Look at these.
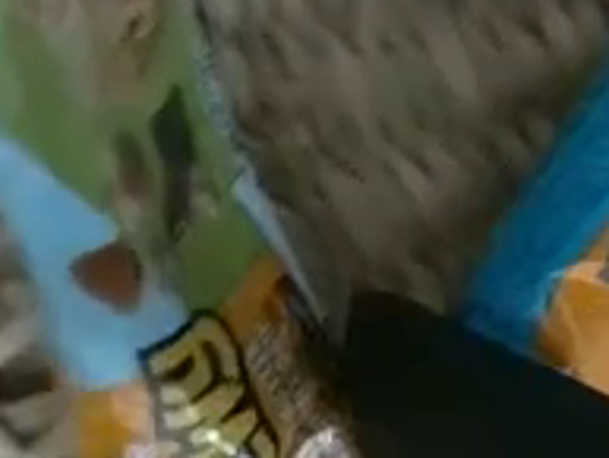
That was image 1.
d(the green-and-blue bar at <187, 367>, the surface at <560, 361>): 3.6 cm
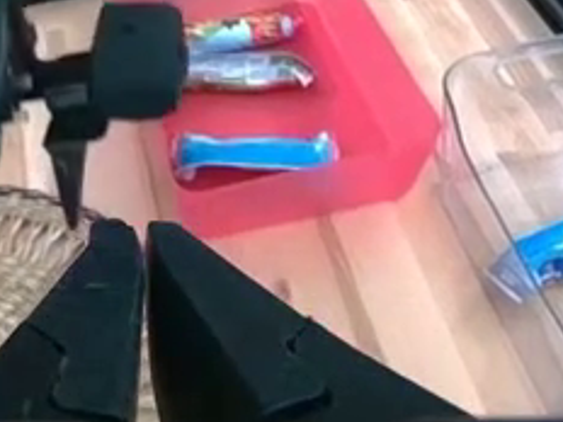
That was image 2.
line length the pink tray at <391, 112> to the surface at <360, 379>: 56.5 cm
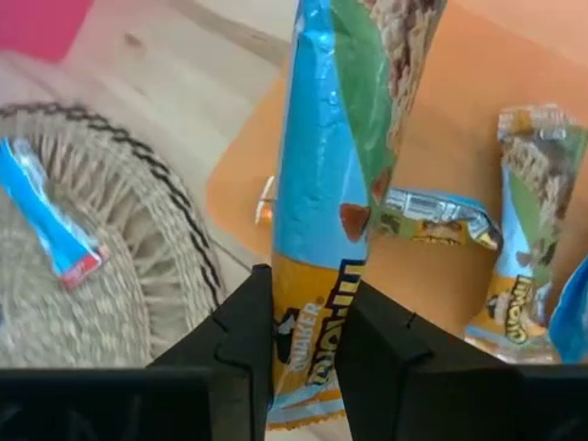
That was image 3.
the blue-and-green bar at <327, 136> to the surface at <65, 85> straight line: 31.5 cm
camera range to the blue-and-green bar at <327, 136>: 7.1 cm
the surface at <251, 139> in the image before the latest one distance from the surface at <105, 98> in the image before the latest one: 27.8 cm
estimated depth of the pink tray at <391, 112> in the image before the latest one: 62.4 cm
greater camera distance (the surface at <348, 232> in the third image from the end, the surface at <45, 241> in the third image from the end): the surface at <348, 232> in the third image from the end
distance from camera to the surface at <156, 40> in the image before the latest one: 34.2 cm
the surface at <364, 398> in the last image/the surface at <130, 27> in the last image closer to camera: the surface at <364, 398> in the last image
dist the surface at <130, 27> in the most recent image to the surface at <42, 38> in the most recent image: 8.7 cm
